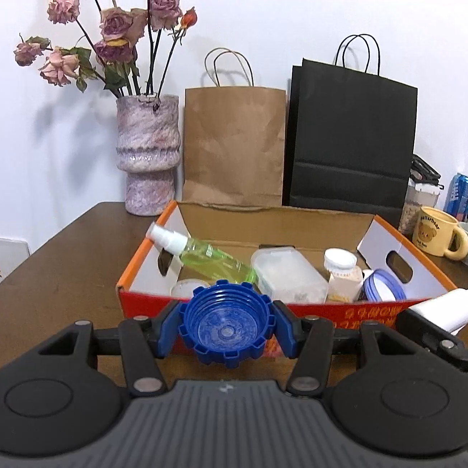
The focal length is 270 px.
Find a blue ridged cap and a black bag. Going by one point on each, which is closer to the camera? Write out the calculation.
Blue ridged cap: at (228, 322), depth ≈ 14.4 cm
Black bag: at (352, 138), depth ≈ 44.2 cm
Compare the depths: 14.4 < 44.2
Closer to the camera: blue ridged cap
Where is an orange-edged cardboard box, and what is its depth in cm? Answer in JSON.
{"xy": [236, 229], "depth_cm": 42.0}
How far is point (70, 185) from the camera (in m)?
0.632
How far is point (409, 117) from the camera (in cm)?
40.3
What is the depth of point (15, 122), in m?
0.549
